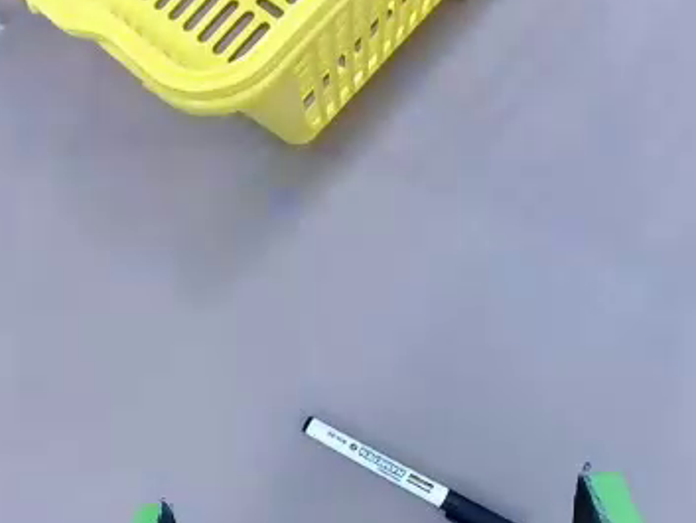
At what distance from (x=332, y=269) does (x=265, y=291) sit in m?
0.040

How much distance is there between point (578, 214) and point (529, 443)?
0.132 m

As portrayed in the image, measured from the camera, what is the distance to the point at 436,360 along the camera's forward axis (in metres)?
0.391

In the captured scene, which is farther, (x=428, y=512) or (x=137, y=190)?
(x=137, y=190)

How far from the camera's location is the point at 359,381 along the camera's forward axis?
0.394m

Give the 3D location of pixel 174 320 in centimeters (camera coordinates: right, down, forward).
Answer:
(-10.2, 3.4, 41.0)

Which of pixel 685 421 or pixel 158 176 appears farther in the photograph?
pixel 158 176

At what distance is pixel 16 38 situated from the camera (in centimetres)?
44.8

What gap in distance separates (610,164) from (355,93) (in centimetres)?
15.5

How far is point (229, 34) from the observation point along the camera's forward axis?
1.416ft

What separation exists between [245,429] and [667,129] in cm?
30.5

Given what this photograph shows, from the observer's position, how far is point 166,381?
0.405m

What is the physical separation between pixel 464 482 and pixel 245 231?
7.47 inches

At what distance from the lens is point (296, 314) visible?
15.84 inches

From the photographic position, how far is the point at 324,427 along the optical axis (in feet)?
1.271

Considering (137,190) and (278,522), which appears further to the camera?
(137,190)

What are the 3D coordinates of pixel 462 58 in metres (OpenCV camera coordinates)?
(0.069, -0.122, 0.413)

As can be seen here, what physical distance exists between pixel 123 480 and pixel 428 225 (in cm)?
23.5

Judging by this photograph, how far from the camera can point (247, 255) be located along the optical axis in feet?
1.346

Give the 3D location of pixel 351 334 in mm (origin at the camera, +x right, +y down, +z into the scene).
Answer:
(2, 41, 398)

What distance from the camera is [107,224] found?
1.385 ft
